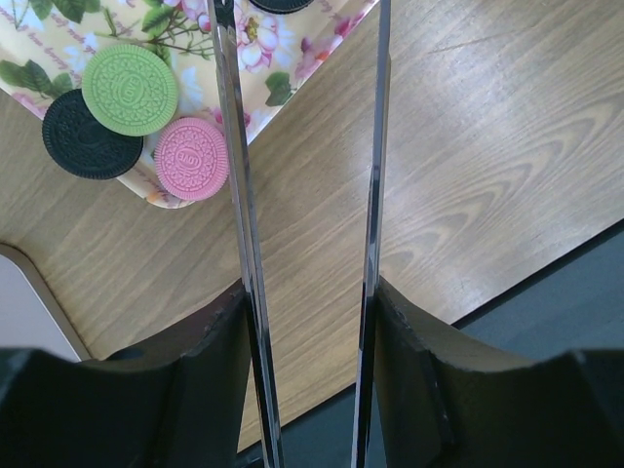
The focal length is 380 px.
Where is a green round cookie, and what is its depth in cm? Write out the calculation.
Location: (129, 85)
Edges: (98, 121), (160, 60)
Size in the image = √((160 - 98)² + (121 - 60)²) = 87 px
Real size ≈ 4.3 cm
Depth = focal length × real size / size in the image = 380 × 4.3 / 87 = 18.8 cm
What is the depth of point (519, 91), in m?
0.211
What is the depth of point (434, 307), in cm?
27.0
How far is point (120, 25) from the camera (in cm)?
19.2
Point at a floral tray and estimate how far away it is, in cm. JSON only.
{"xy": [51, 38], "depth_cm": 19.4}
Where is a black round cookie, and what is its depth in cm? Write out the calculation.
Location: (81, 145)
Edges: (65, 170), (101, 123)
Size in the image = √((101 - 65)² + (170 - 123)²) = 59 px
Real size ≈ 3.0 cm
Depth = focal length × real size / size in the image = 380 × 3.0 / 59 = 19.3 cm
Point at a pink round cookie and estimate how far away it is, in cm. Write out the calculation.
Location: (191, 151)
Edges: (192, 118), (192, 200)
Size in the image = 200 - 118 = 82 px
Real size ≈ 4.4 cm
Depth = focal length × real size / size in the image = 380 × 4.4 / 82 = 20.4 cm
